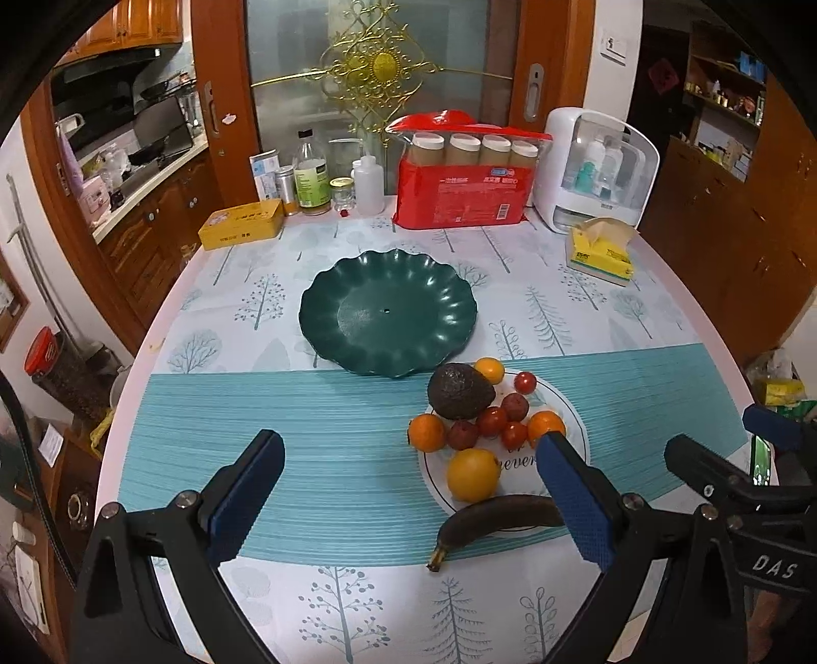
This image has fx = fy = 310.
What would you say the width of the green plate located at (x=389, y=314) is? (in cm) Answer in JSON. Answer: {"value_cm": 23.6}
Do you know how wide the dark avocado is? (in cm) Answer in JSON. Answer: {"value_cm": 6.4}
What depth does the camera see the white plate located at (x=520, y=478) at? (in cm) Answer in JSON. Answer: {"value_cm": 29.4}
The dark avocado and the yellow tissue box located at (x=250, y=222): which of them is farther from the lens? Answer in JSON. Answer: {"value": "yellow tissue box"}
Tell me the distance from the camera to the green plate located at (x=389, y=314). (in cm) Answer in JSON. Answer: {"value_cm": 42.9}
